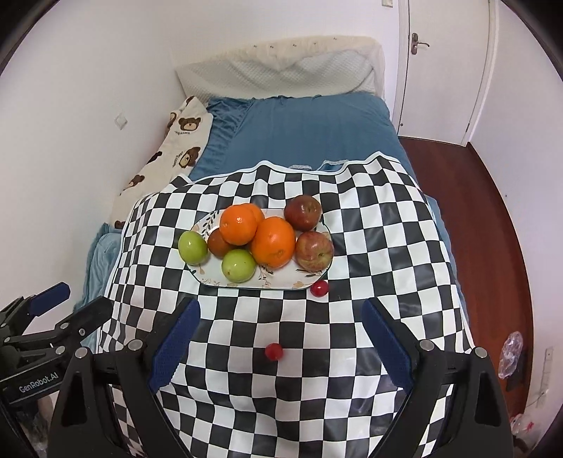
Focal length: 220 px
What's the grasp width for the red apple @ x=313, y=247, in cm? 6.3 cm
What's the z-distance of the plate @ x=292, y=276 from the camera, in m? 0.384 m
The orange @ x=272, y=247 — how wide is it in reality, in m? 0.067 m
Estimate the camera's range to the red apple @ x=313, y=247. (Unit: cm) 34.0 cm
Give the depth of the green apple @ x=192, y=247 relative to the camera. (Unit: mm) 354 mm
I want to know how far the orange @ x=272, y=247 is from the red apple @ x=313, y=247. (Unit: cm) 6.4 cm
